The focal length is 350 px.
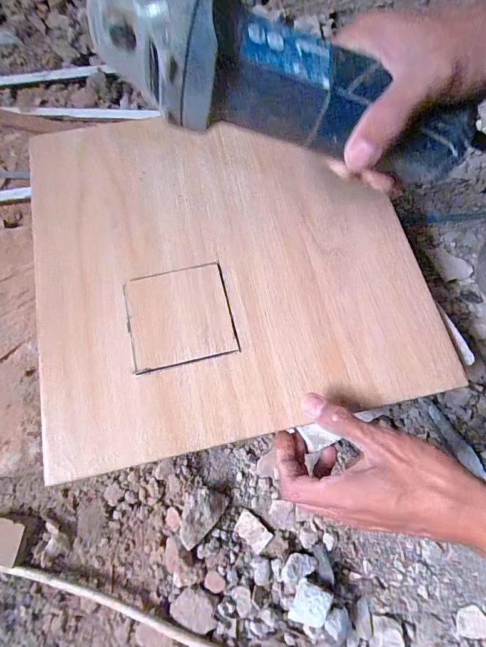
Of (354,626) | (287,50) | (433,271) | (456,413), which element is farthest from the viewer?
(433,271)

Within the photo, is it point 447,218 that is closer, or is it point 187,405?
point 187,405

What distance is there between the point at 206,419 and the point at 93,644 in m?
0.26

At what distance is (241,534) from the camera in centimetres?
38.2

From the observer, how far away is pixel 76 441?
31.4 centimetres

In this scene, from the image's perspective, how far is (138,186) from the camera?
1.314ft

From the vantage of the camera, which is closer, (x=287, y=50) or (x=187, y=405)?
(x=287, y=50)

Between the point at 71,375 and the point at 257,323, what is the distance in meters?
0.18

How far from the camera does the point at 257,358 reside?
341 millimetres

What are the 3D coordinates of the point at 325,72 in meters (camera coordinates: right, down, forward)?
(0.050, -0.152, 0.213)

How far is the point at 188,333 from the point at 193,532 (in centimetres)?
20.4

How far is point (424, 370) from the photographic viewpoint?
339 millimetres

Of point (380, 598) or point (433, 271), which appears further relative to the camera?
point (433, 271)

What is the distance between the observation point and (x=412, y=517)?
24.7cm

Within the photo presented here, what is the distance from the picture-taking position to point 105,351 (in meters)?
0.34

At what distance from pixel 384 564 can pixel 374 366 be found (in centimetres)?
22.4

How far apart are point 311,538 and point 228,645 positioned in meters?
0.12

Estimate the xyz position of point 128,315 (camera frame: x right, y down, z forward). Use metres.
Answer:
(-0.114, -0.008, 0.351)

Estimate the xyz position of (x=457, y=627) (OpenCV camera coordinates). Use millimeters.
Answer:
(220, 313, 362)

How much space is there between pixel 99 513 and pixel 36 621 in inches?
4.52

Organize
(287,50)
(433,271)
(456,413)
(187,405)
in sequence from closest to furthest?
(287,50) < (187,405) < (456,413) < (433,271)

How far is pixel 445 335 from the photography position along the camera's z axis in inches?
13.97

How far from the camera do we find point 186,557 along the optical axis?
35.5 cm
